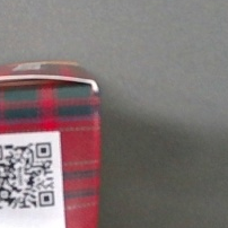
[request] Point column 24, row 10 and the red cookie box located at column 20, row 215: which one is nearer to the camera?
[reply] The red cookie box located at column 20, row 215
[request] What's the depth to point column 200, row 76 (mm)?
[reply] 205 millimetres
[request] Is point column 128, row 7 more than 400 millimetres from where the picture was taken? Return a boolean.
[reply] False
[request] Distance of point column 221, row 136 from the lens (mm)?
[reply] 211 millimetres
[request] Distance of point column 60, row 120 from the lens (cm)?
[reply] 9.8 centimetres
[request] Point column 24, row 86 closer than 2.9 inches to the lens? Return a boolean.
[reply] False
